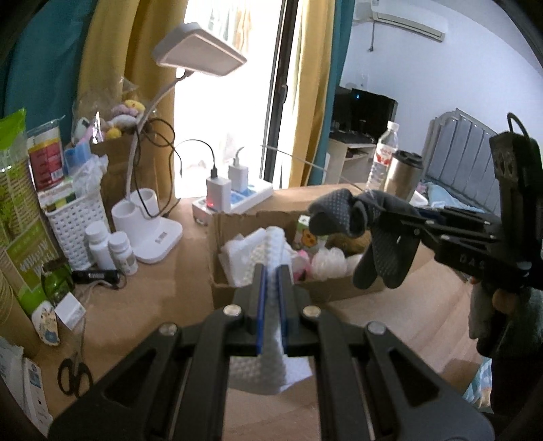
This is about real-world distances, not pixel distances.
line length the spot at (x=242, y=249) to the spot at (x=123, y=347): 19.6 cm.
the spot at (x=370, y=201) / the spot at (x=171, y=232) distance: 30.3 cm.
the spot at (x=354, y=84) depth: 167.6 cm.
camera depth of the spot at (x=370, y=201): 16.6 cm.
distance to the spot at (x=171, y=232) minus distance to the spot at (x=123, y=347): 16.5 cm.
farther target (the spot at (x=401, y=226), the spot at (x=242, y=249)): The spot at (x=242, y=249).
